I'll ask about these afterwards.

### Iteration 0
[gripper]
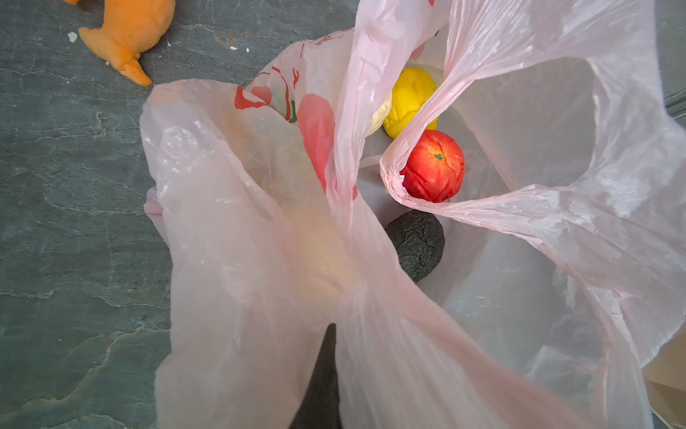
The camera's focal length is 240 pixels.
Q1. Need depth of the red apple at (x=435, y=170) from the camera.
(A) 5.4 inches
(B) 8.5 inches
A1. B


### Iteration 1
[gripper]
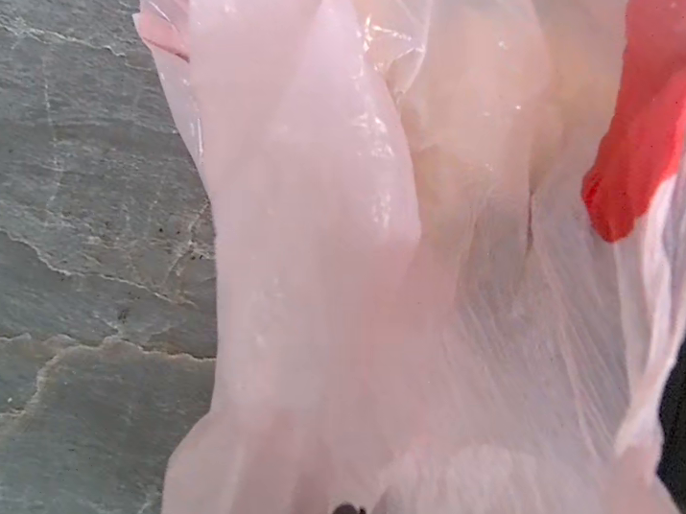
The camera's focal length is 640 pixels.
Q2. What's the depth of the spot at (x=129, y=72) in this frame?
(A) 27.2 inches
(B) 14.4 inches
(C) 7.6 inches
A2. C

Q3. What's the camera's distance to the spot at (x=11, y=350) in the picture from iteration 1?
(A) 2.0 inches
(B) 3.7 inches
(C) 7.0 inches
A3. C

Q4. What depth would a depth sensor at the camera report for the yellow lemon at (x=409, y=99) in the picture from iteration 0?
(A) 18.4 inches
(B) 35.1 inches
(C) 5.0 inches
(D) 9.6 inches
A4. D

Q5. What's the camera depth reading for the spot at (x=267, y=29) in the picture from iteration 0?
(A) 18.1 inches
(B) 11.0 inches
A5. B

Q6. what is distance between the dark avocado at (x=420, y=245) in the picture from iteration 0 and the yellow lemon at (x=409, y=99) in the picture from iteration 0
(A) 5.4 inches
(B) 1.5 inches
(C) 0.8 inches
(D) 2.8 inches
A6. A

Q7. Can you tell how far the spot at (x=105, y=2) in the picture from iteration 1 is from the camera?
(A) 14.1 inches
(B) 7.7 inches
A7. B

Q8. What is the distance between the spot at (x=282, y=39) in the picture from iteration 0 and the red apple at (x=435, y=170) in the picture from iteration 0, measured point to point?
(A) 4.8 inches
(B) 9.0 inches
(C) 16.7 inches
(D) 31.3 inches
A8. B

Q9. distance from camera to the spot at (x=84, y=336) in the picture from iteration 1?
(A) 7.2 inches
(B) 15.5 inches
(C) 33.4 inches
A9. A

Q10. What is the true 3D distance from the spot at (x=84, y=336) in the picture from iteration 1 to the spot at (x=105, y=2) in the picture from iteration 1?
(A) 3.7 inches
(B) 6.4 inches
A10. A

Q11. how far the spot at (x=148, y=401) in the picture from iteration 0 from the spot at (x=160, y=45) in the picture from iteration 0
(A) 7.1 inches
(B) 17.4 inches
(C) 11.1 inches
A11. C

